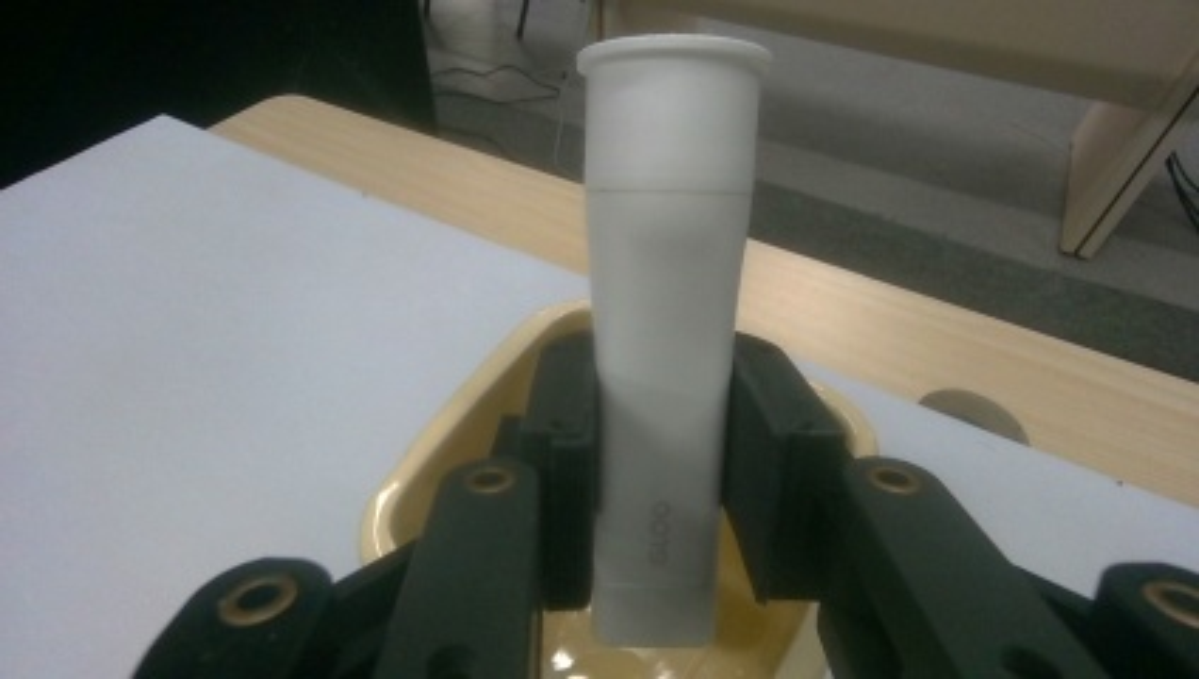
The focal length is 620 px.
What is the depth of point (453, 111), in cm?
181.8
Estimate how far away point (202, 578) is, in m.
0.216
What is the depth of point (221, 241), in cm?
34.2
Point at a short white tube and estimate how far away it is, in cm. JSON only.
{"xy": [671, 83], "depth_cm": 7.4}
